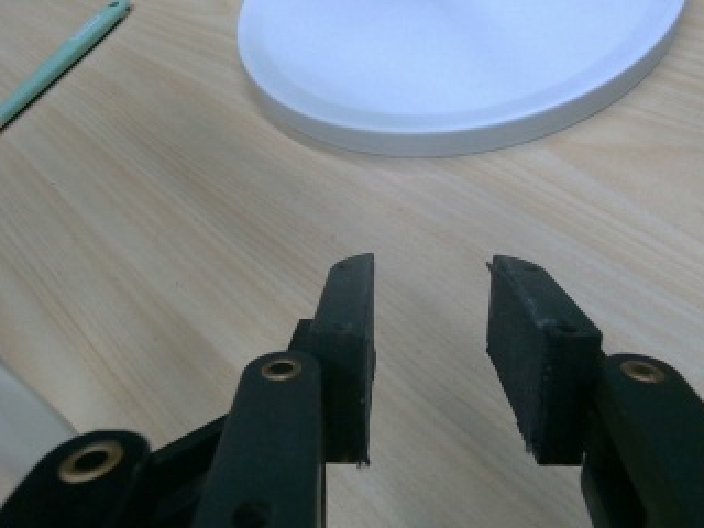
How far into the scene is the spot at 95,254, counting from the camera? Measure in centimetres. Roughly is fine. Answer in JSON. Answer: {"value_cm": 20}
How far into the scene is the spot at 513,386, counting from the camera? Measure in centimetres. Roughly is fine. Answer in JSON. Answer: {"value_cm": 8}
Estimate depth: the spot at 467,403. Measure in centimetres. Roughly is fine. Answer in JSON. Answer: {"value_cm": 13}
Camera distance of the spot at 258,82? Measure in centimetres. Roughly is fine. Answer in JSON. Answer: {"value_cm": 21}
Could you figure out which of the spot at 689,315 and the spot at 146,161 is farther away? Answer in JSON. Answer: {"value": "spot at 146,161"}
